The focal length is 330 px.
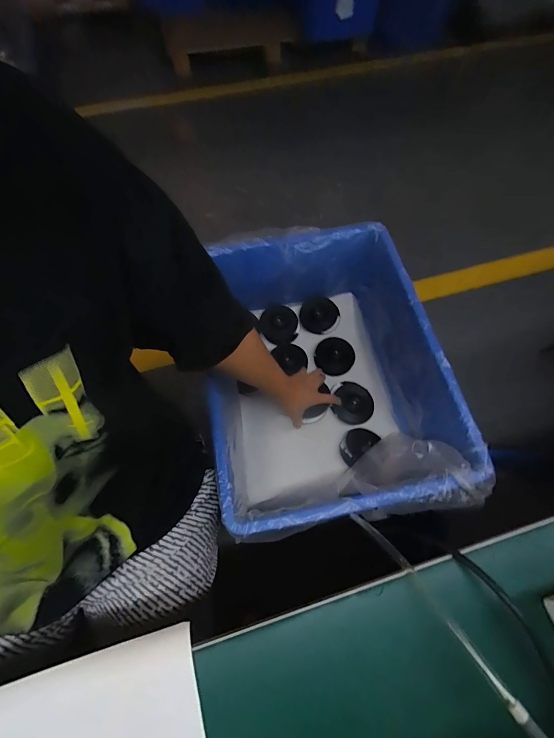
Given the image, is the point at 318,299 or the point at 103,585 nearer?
the point at 103,585

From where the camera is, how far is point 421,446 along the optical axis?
0.57 metres

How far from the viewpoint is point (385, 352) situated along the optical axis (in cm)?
78.4

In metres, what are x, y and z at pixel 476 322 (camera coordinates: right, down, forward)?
(0.789, -0.183, 1.310)

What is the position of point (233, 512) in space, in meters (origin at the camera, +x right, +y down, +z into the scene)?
(-0.063, 0.208, 0.482)

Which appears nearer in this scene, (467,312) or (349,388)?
(349,388)

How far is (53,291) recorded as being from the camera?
1.450ft

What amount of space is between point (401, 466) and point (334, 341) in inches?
13.47

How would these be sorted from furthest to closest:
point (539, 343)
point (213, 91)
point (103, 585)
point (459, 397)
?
point (213, 91), point (539, 343), point (459, 397), point (103, 585)

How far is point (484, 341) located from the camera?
4.292 ft

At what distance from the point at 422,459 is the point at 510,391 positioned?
998mm

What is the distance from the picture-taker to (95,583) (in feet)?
1.33

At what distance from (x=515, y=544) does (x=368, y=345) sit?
57.5cm

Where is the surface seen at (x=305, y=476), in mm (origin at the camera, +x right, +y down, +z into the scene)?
(59, 220, 679)

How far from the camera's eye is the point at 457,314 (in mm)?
1329

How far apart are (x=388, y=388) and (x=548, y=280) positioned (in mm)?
1000

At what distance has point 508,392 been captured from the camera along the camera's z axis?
4.234ft

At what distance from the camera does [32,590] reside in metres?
0.38

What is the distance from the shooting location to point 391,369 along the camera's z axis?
76.7cm

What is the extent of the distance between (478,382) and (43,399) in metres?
1.48

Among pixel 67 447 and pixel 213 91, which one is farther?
pixel 213 91

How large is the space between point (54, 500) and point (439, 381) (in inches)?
22.78

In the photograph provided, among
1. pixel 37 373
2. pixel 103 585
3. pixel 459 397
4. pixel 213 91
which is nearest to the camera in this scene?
pixel 37 373
